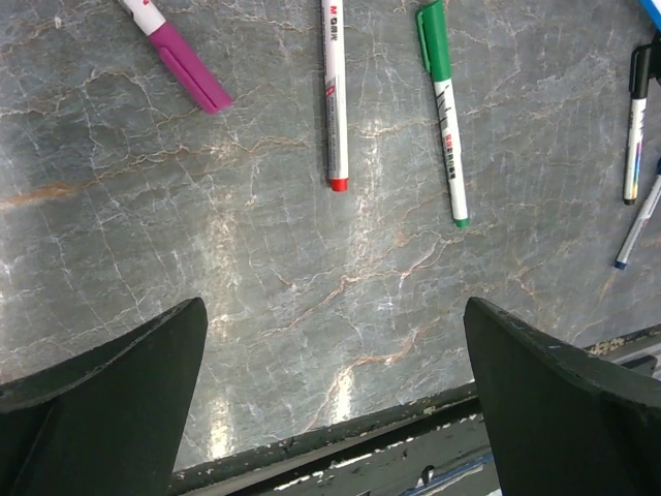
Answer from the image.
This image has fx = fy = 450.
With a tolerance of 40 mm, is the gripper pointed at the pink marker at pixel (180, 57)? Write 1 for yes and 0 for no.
0
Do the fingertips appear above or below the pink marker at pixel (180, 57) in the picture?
below
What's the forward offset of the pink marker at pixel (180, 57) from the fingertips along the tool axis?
about 4 in
